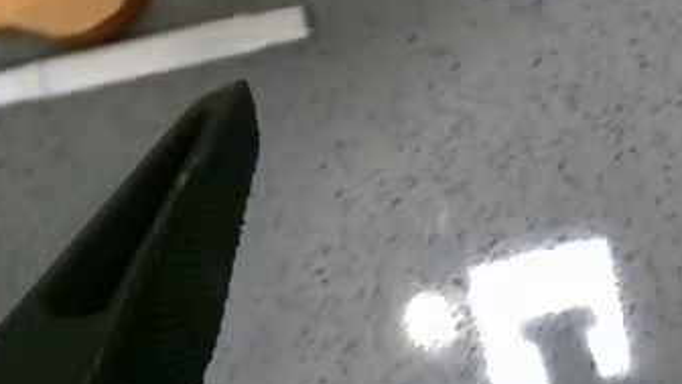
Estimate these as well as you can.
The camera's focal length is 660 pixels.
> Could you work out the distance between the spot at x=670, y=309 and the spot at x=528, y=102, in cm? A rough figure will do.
The real-world distance between the spot at x=670, y=309 and the spot at x=528, y=102 is approximately 12 centimeters.
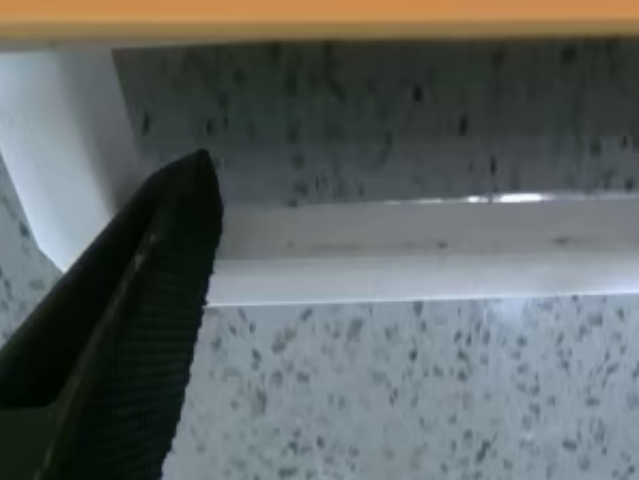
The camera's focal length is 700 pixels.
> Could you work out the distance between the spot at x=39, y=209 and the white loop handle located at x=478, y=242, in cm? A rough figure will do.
The real-world distance between the spot at x=39, y=209 and the white loop handle located at x=478, y=242 is approximately 7 centimeters.
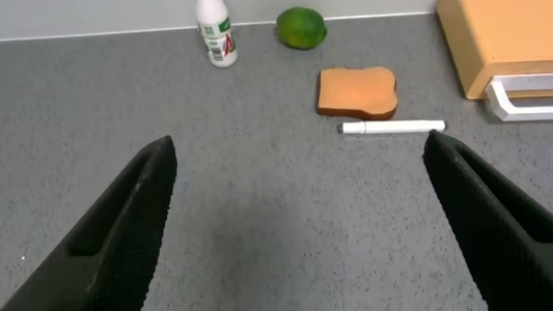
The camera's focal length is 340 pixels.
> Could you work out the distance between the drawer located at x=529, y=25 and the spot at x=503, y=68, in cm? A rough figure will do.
The real-world distance between the drawer located at x=529, y=25 and the spot at x=503, y=68 is approximately 9 centimeters.
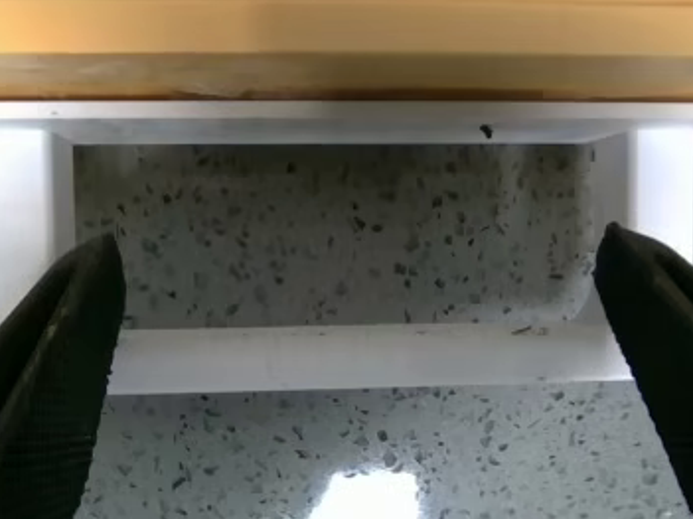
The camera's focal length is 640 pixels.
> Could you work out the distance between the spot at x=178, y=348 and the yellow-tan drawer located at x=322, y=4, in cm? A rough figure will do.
The real-world distance between the spot at x=178, y=348 and the yellow-tan drawer located at x=322, y=4 is approximately 7 centimeters.
